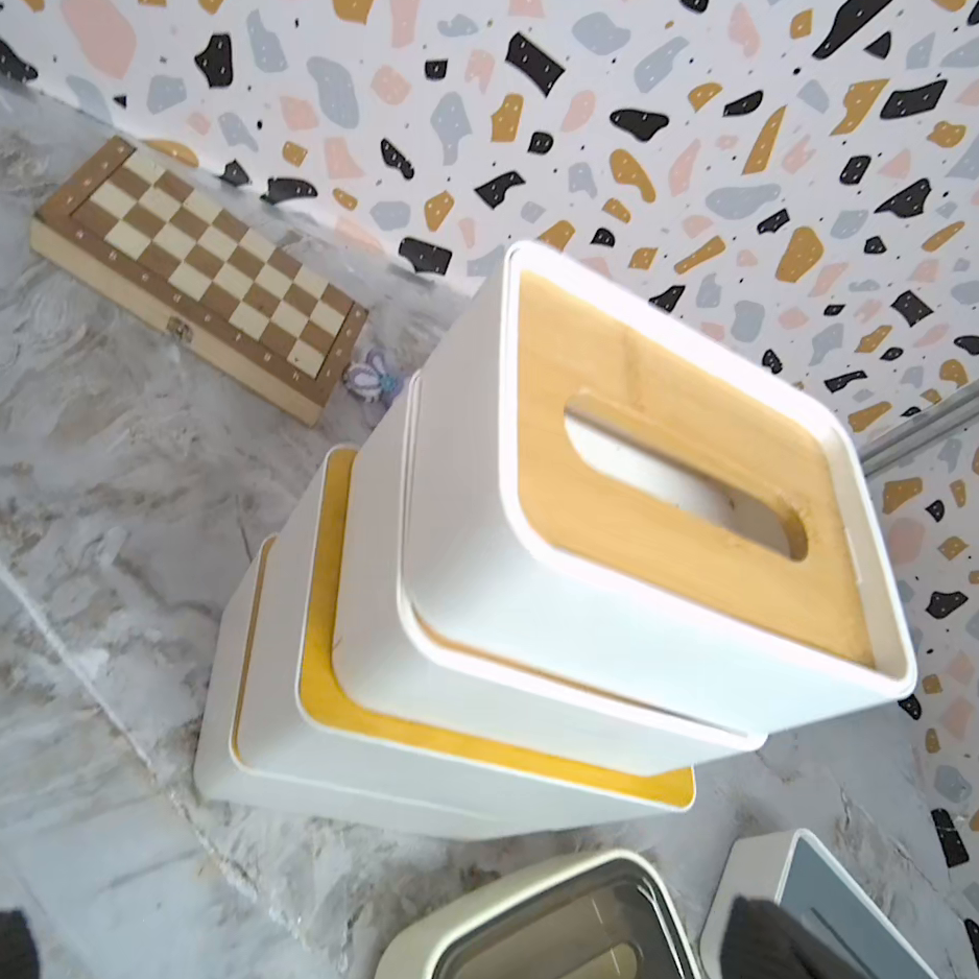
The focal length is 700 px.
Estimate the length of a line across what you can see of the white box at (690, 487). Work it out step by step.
True size ~ 14.2 cm
Edges: (582, 683), (757, 367)
Size in the image = sqrt((757 - 582)**2 + (683 - 367)**2) = 361 px
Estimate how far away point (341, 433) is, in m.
0.579
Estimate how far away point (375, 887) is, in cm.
44.3
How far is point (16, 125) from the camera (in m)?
0.554
